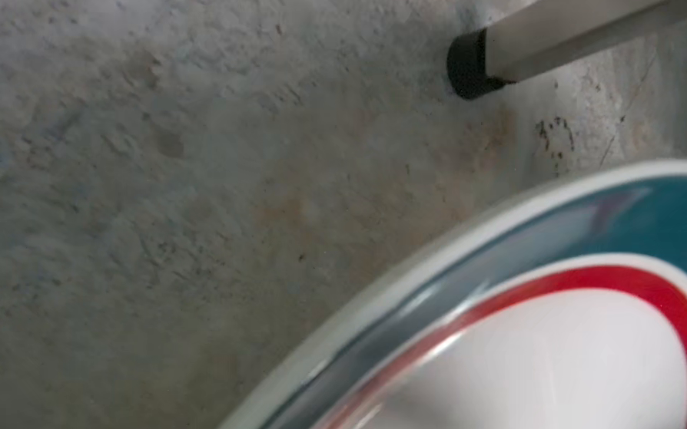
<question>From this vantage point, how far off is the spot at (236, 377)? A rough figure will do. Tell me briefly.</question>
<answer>That's 113 millimeters.</answer>
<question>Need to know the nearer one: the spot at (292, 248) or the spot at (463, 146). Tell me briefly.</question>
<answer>Closer: the spot at (292, 248)</answer>
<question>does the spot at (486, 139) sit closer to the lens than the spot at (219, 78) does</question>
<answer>no</answer>
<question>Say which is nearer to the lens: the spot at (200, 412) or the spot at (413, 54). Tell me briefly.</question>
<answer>The spot at (200, 412) sits closer.</answer>
